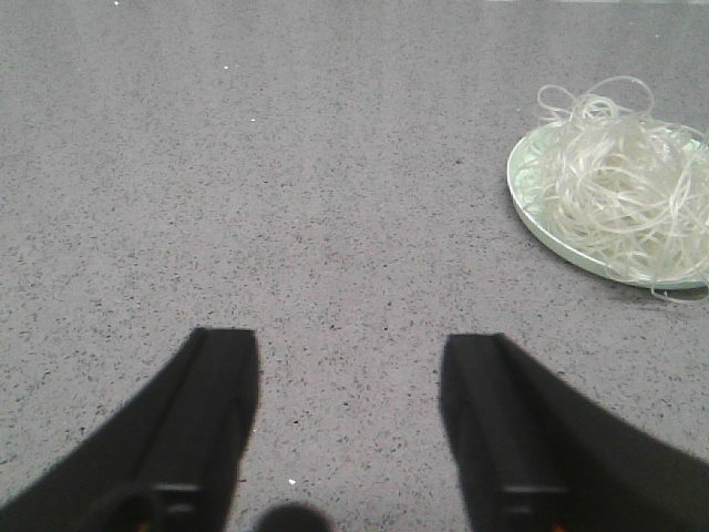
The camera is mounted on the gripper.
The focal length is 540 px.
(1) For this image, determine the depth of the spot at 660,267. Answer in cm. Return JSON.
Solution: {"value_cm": 33.1}
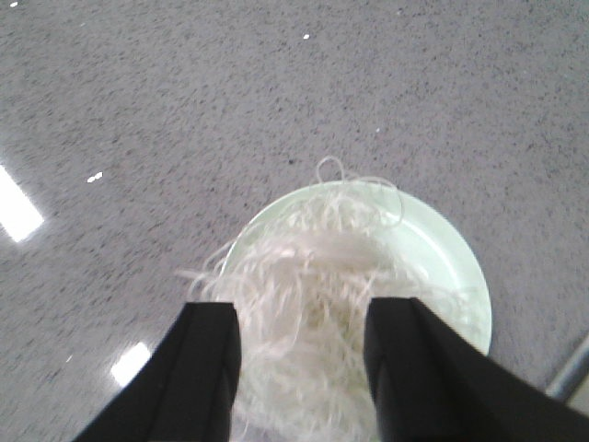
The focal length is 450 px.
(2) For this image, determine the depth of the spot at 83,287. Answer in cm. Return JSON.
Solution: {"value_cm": 34.0}
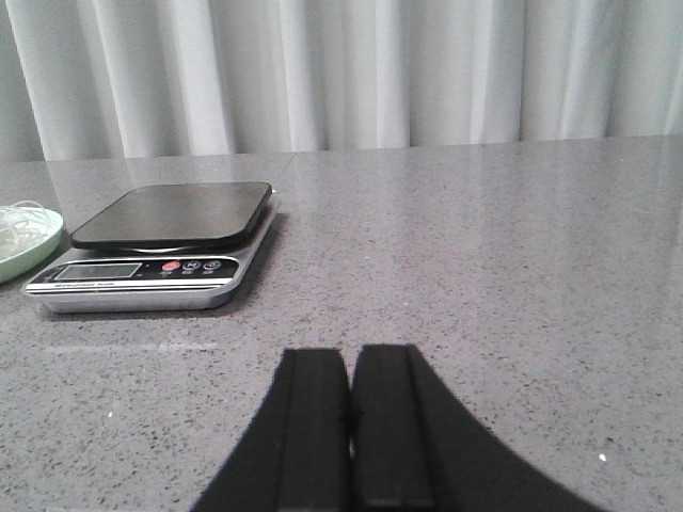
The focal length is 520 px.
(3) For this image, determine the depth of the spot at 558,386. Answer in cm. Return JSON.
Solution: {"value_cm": 26.3}
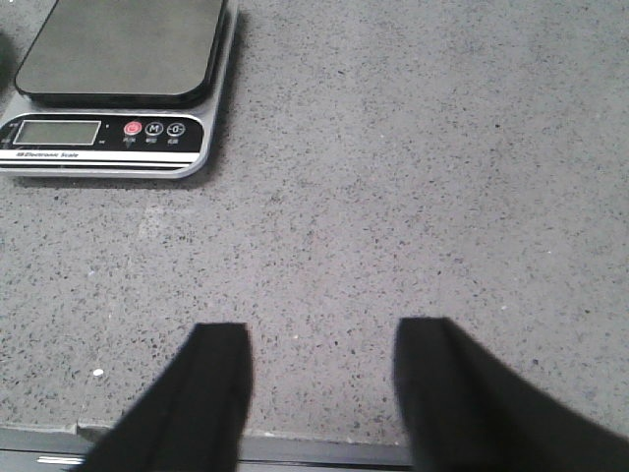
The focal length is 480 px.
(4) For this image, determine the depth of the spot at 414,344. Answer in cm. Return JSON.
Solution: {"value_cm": 10.2}
